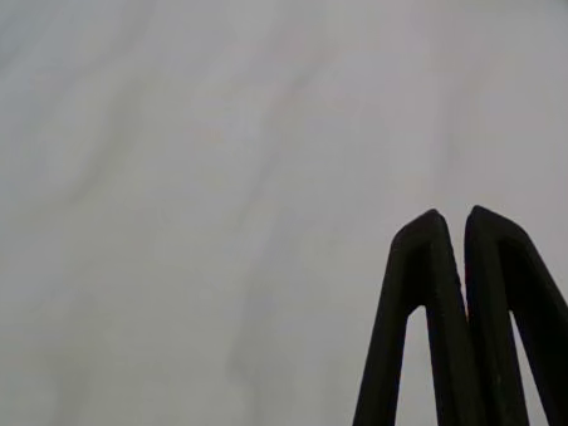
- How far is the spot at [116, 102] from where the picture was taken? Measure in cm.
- 34.5 cm.
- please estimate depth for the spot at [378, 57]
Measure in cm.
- 33.9 cm.
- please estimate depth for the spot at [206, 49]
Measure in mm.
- 352 mm.
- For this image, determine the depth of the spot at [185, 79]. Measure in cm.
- 34.6 cm.
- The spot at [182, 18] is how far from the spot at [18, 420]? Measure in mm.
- 179 mm.
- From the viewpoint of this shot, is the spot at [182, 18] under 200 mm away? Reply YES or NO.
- NO.
